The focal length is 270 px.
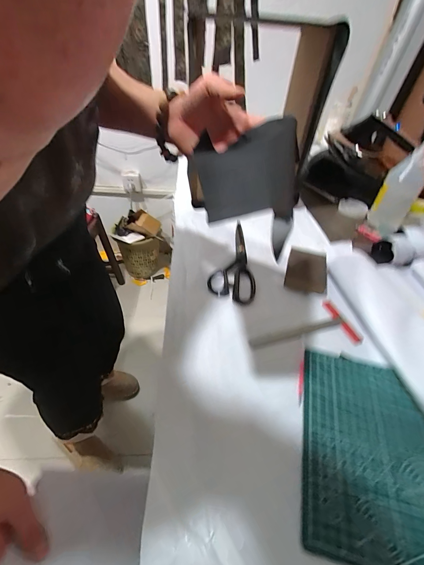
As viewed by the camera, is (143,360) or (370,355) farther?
(143,360)

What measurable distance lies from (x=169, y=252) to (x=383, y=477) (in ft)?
4.878

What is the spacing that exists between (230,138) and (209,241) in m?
0.258

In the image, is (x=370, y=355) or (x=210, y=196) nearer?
(x=210, y=196)

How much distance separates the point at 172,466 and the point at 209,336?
0.541ft

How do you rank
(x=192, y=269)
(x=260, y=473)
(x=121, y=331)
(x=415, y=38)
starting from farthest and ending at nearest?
1. (x=415, y=38)
2. (x=121, y=331)
3. (x=192, y=269)
4. (x=260, y=473)

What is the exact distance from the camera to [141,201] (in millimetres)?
1488

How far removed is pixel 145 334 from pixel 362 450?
42.42 inches

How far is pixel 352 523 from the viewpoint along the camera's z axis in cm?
25.1

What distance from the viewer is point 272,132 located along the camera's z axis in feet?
0.994

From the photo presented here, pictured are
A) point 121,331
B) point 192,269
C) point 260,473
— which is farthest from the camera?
point 121,331

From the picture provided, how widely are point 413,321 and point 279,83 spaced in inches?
25.75

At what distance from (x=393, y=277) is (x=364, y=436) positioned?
29.9 cm

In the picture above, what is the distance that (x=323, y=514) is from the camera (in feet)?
0.838

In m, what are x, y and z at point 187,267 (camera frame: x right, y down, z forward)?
(-0.046, -0.029, 0.514)

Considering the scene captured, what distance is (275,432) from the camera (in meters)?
0.310

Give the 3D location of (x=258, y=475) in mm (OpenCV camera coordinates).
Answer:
(48, 199, 279)

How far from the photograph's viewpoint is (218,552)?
231 mm

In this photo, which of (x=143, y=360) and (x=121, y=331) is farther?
(x=143, y=360)

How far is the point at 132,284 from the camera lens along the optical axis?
144.7 cm

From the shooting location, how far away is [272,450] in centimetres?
29.6

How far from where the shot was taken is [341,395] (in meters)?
0.347

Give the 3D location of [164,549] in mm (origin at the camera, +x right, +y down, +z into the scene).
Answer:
(-41, 228, 231)
